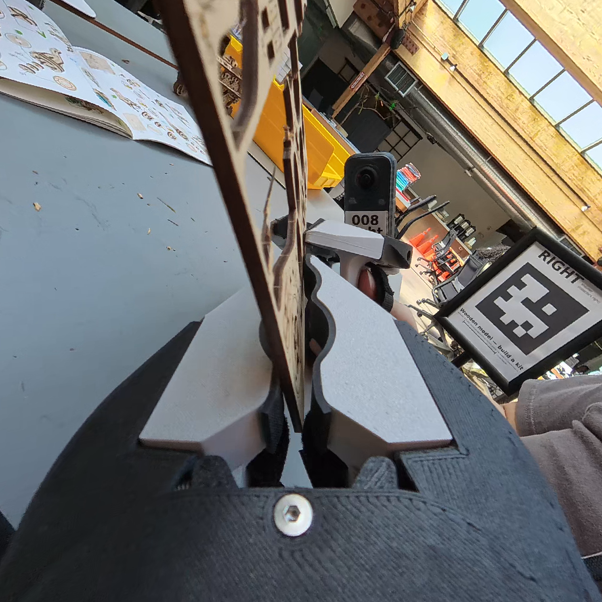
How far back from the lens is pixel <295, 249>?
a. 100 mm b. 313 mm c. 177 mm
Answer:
a
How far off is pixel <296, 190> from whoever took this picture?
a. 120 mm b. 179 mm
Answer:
a
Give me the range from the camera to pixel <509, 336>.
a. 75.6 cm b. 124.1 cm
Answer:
a
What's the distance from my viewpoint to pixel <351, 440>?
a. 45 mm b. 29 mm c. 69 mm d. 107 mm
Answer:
c
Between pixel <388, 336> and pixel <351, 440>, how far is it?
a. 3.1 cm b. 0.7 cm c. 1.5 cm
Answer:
a
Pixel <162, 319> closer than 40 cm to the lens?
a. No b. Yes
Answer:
b
